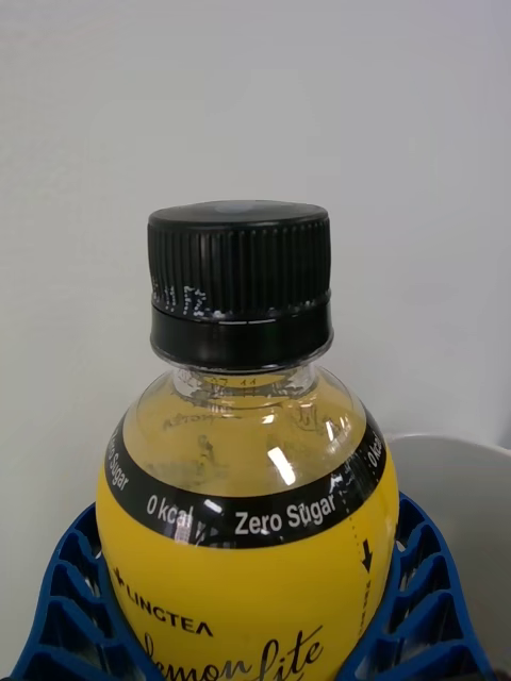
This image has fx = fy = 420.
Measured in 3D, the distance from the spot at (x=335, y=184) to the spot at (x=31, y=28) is 0.182 m.
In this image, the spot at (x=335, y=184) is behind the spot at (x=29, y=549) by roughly 0.070 m.
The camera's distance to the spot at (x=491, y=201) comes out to 0.370 m.
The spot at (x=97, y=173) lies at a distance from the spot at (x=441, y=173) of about 0.268 m.
